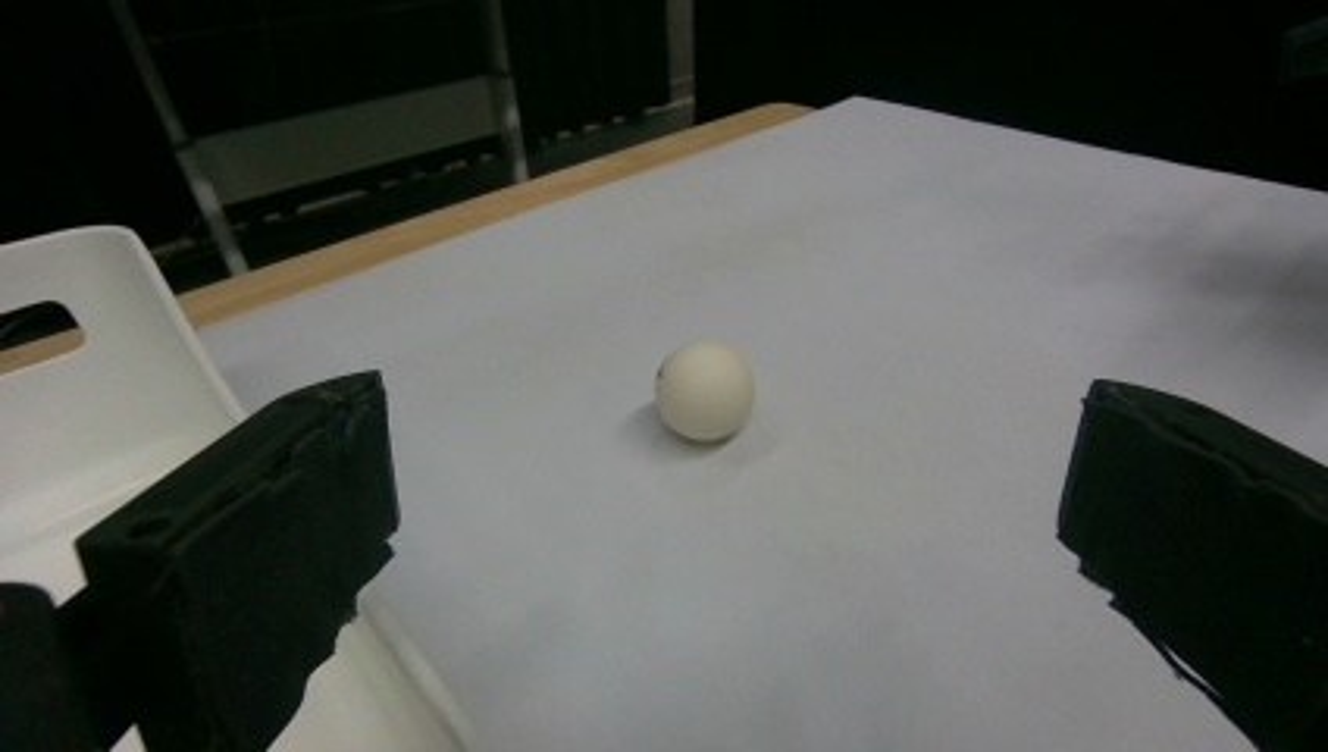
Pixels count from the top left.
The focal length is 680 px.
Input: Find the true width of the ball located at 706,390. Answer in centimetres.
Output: 3.8
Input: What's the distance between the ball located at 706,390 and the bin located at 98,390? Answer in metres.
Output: 0.231
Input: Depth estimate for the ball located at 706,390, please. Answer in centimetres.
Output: 25.8
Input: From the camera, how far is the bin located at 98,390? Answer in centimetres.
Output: 25.6
